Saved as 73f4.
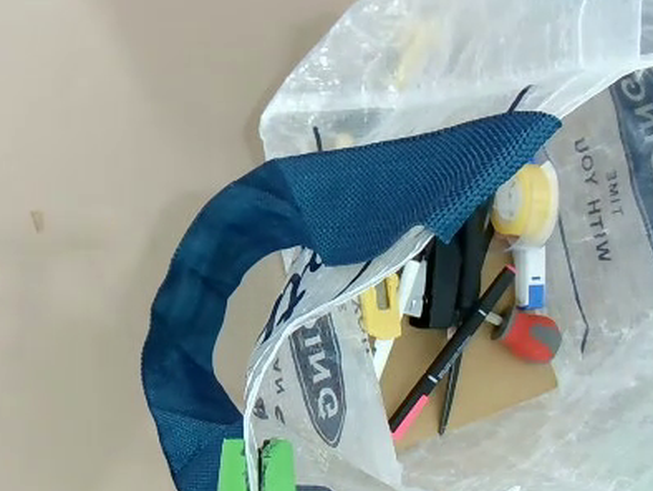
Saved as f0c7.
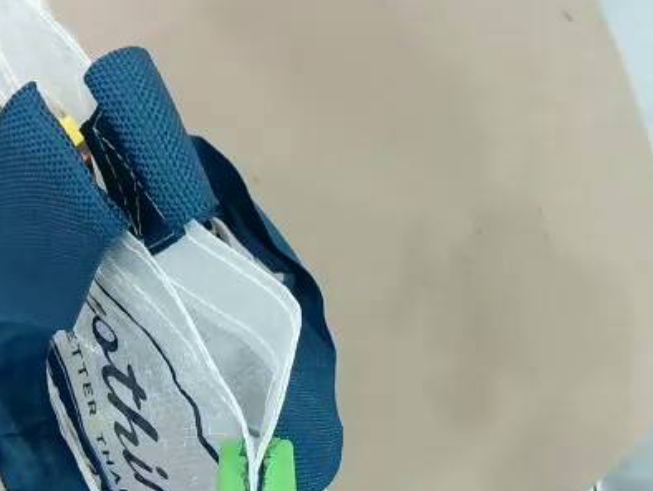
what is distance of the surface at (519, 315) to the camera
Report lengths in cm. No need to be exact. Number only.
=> 50
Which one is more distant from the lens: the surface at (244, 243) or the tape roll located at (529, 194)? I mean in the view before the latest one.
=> tape roll located at (529, 194)
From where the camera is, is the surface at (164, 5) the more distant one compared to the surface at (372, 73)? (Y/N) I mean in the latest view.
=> N
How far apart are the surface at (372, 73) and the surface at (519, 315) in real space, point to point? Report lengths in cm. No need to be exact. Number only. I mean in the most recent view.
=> 24
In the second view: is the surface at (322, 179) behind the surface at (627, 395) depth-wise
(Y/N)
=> N
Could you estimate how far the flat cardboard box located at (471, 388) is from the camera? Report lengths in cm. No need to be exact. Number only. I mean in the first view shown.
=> 39
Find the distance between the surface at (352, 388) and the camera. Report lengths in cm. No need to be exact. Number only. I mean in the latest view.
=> 43
